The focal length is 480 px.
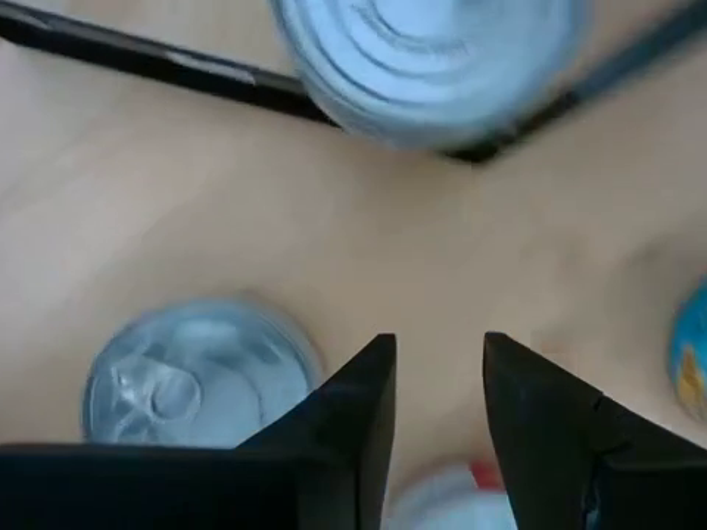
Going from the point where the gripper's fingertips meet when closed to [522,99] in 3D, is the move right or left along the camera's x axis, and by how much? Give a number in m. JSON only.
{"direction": "right", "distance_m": 0.032}

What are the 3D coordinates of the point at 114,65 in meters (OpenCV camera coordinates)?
(-0.099, -0.083, 0.203)

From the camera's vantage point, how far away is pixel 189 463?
3.5 cm

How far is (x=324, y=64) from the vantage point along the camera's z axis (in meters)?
0.13

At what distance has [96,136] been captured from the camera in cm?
20.6

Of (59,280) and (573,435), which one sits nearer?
(573,435)

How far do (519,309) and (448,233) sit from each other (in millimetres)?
46

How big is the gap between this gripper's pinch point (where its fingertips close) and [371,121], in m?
0.07

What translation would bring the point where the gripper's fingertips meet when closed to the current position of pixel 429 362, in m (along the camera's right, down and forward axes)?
(0.017, 0.023, 0.101)

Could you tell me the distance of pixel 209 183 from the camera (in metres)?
0.21

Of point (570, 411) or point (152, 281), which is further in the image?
point (152, 281)

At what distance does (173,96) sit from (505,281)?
0.534ft

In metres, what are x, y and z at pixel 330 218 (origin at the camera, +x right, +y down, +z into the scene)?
(-0.010, -0.020, 0.207)

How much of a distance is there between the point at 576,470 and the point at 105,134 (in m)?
0.21

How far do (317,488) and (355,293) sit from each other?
16.6cm

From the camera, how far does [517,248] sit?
20.5 cm

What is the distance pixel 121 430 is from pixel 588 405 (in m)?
0.18

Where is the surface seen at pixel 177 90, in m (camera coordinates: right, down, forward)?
(-0.073, -0.073, 0.204)

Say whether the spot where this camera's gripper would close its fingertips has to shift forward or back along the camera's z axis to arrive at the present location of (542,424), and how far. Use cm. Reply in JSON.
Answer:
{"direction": "back", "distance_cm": 4.0}

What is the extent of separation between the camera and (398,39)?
13.1 cm

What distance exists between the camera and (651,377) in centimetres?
20.7

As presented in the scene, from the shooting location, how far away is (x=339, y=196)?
206mm

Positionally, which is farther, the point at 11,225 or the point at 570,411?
the point at 11,225

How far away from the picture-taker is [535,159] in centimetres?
20.2

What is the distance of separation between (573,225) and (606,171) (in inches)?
1.08
